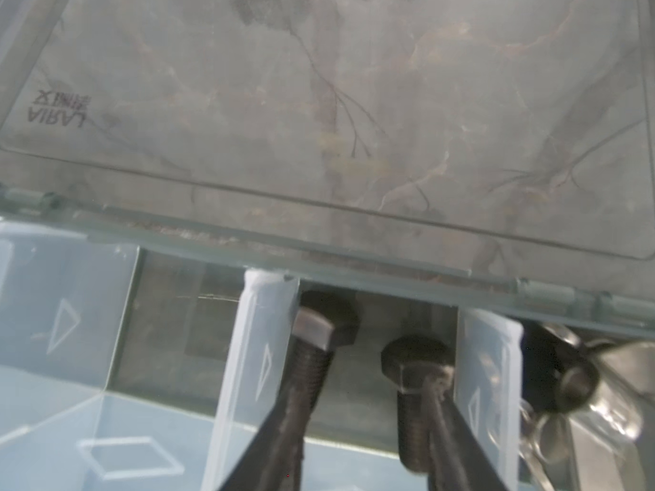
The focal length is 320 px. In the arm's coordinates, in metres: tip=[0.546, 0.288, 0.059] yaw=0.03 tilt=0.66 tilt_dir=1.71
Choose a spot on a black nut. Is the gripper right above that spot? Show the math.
Black nut: pixel (327, 322)
Going straight down, the gripper lands at: (366, 364)
Gap right in the picture ~ -0.012 m
Gap up in the picture ~ 0.017 m
Picture right, in the arm's axes = (cos(yaw), sin(yaw)) = (cos(0.03), sin(0.03)) = (1.000, 0.030)
Picture up, in the arm's axes = (-sin(yaw), cos(yaw)) = (-0.030, 1.000)
Move = gap right * picture right + gap up * picture up = -0.012 * (1.000, 0.030) + 0.017 * (-0.030, 1.000) = (-0.013, 0.017) m
Target = tip + move = (0.546, 0.288) + (-0.013, 0.017) = (0.533, 0.305) m
Distance to move = sqrt((-0.013)**2 + 0.017**2) = 0.021 m
Lined up (within 0.02 m)? 0.021 >= 0.02, so no
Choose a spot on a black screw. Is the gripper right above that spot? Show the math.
Black screw: pixel (432, 359)
Going straight down, the gripper lands at: (366, 364)
Gap right in the picture ~ 0.025 m
Gap up in the picture ~ 0.005 m
Picture right, in the arm's axes = (cos(yaw), sin(yaw)) = (cos(0.03), sin(0.03)) = (1.000, 0.030)
Picture up, in the arm's axes = (-sin(yaw), cos(yaw)) = (-0.030, 1.000)
Move = gap right * picture right + gap up * picture up = 0.025 * (1.000, 0.030) + 0.005 * (-0.030, 1.000) = (0.025, 0.006) m
Target = tip + move = (0.546, 0.288) + (0.025, 0.006) = (0.571, 0.294) m
Distance to move = sqrt(0.025**2 + 0.006**2) = 0.026 m
Lined up (within 0.02 m)? 0.026 >= 0.02, so no
